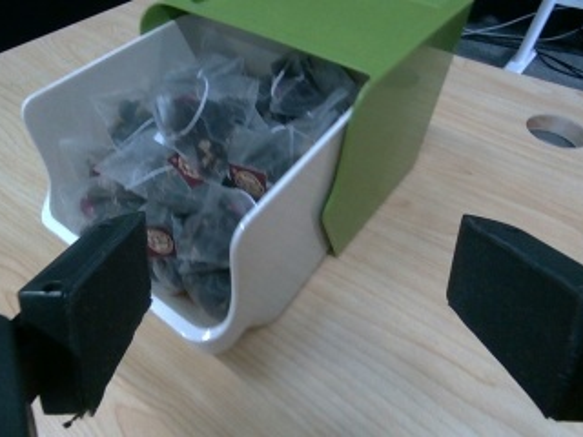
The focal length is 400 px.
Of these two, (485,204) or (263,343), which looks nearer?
(263,343)

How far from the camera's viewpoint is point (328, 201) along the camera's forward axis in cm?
19.6

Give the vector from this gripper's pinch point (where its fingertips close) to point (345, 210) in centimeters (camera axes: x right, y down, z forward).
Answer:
(3.0, -1.3, 11.3)

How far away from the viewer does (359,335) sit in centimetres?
22.9

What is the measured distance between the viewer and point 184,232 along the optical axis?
0.571 feet

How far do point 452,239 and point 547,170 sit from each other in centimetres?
12.1

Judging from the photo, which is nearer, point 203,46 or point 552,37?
point 203,46

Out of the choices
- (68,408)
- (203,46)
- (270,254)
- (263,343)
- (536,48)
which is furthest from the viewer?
(536,48)

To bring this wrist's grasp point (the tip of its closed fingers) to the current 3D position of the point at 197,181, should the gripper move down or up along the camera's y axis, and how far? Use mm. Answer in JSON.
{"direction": "up", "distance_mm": 25}

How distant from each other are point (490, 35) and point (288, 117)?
6.693 feet

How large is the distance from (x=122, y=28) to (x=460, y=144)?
426 mm

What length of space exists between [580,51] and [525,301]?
2154mm

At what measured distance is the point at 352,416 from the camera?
200mm

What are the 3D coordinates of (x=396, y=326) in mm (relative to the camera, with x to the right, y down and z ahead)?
(60, 63, 234)

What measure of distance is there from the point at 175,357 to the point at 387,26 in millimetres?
211

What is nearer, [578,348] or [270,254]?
[578,348]

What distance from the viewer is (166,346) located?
0.713ft

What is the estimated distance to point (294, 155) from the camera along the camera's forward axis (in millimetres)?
173

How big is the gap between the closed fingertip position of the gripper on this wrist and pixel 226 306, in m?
0.081

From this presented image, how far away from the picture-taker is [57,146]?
20.0 cm

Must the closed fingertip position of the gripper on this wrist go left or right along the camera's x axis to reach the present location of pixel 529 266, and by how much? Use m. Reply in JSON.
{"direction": "right", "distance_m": 0.045}

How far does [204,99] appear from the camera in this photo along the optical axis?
18.2 cm

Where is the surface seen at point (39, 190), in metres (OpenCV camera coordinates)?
(-0.197, -0.022, 0.292)

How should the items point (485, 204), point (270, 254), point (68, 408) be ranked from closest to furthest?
point (68, 408) < point (270, 254) < point (485, 204)

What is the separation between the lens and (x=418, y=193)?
308 millimetres

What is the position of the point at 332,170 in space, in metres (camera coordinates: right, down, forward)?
(0.018, -0.022, 0.184)

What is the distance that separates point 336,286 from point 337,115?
0.110 meters
